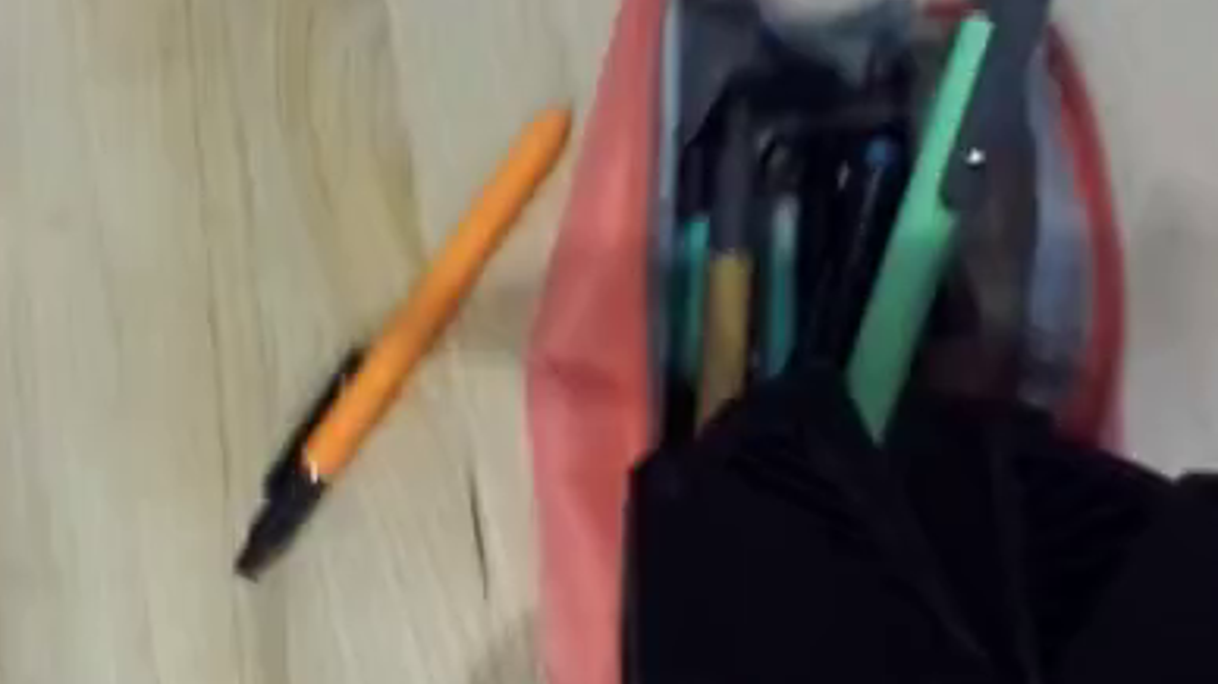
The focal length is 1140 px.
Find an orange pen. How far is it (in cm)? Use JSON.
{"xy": [375, 371], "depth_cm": 28.7}
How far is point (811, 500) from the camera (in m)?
0.157
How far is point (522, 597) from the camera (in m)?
0.284
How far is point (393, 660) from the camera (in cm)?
28.8
